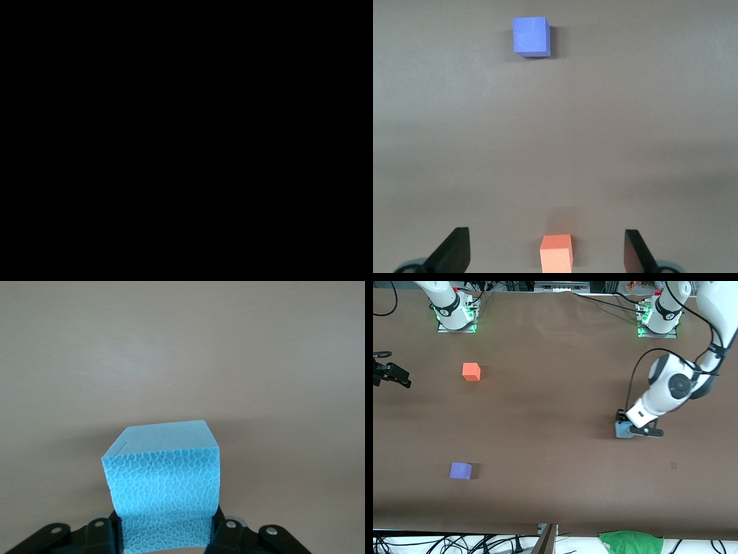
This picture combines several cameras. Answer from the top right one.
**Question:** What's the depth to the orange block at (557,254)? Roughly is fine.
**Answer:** around 54 cm

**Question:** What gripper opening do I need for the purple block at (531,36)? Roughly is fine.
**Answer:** around 7 cm

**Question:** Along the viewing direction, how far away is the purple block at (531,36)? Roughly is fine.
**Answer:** around 48 cm

